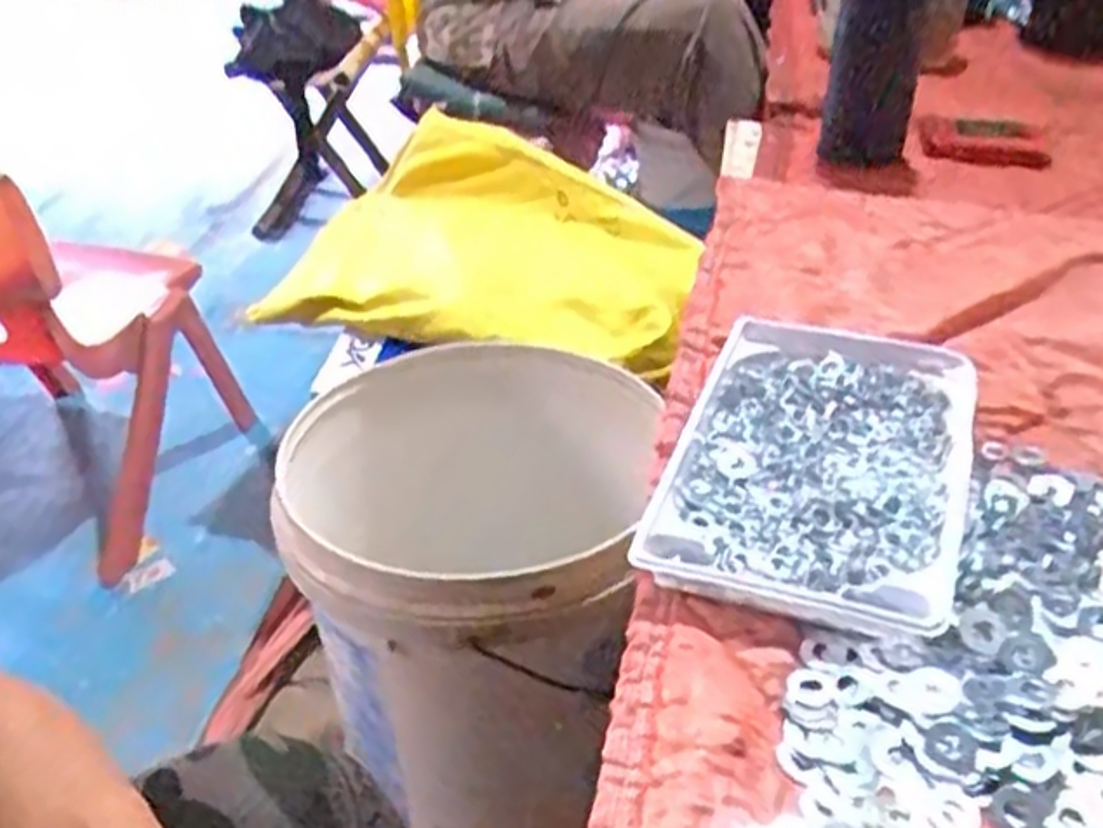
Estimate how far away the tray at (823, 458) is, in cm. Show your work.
Opposite edges: (638, 524), (958, 575)
Physical size ≈ 18.2 cm
Size in the image = sqrt((958 - 638)^2 + (575 - 524)^2) = 324 px
Focal length ≈ 1080 px
Distance = focal length * physical size / size in the image = 1080 * 18.2 / 324 = 60.7 cm
